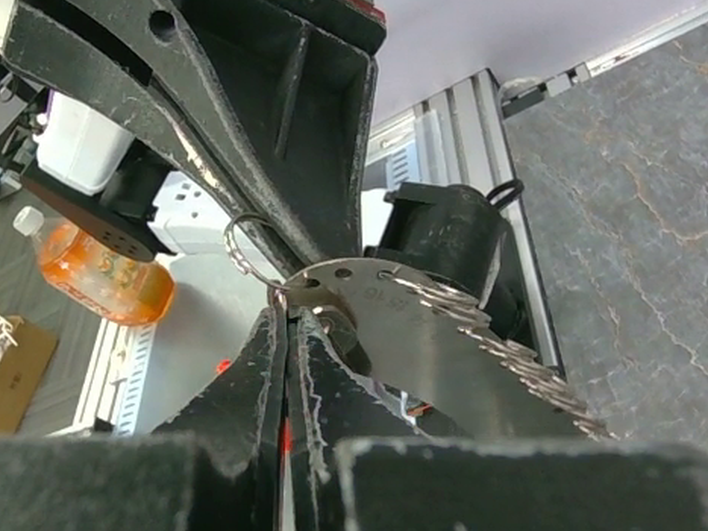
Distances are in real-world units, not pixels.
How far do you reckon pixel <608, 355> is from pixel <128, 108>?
39.0 cm

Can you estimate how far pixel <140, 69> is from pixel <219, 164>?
4.0 cm

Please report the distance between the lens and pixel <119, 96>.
17.7 cm

